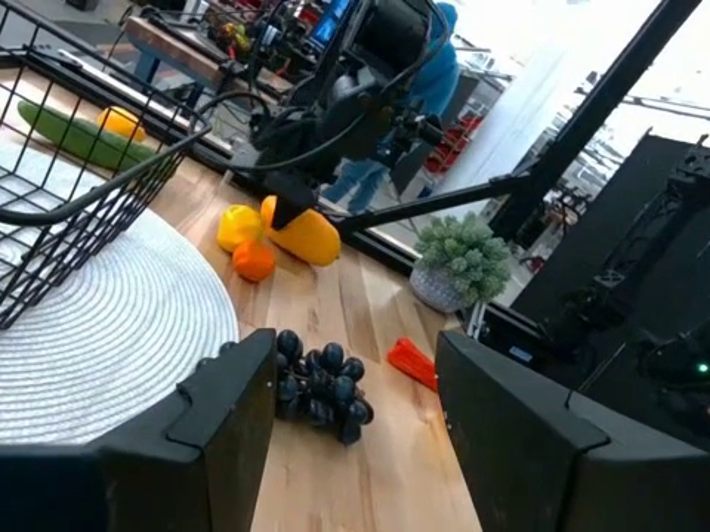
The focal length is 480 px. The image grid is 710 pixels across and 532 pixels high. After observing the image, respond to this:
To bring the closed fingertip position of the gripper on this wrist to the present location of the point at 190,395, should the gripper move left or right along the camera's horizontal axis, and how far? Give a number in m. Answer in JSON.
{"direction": "left", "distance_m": 0.027}

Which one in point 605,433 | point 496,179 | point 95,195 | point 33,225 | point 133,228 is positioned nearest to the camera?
point 605,433

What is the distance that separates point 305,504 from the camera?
29.5 centimetres

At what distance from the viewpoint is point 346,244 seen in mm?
773

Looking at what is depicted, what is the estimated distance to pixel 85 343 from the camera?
0.294 meters

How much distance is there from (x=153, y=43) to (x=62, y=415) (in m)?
1.774

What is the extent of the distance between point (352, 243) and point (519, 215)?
0.262m

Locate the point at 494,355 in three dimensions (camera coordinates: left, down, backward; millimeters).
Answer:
(-26, 17, -93)

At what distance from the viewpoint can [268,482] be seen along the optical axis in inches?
11.51

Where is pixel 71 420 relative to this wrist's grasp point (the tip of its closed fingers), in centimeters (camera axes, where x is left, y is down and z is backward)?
(15.5, 6.4, -13.6)

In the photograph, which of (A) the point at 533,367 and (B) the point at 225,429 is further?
(A) the point at 533,367

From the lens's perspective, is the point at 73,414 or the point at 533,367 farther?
the point at 533,367

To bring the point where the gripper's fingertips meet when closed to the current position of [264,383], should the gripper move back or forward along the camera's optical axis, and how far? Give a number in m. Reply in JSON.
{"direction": "back", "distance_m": 0.023}

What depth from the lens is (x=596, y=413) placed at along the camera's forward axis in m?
0.071

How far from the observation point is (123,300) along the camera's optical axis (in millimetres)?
350

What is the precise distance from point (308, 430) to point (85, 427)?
6.18 inches

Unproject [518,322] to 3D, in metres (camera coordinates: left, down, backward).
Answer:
(-0.298, 0.105, -0.901)

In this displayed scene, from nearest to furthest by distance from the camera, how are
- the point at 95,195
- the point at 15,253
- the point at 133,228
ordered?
the point at 95,195 < the point at 15,253 < the point at 133,228

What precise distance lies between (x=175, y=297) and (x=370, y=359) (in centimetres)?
21.0

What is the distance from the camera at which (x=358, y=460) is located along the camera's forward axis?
357 mm

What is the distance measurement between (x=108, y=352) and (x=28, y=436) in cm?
8.0

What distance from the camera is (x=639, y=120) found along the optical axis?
4.017m

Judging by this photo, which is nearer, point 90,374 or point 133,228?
point 90,374

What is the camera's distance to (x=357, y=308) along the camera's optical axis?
588mm

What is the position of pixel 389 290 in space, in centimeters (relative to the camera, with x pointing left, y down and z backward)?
(-5.0, 3.6, -71.1)

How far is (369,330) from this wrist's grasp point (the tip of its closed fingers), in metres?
0.452
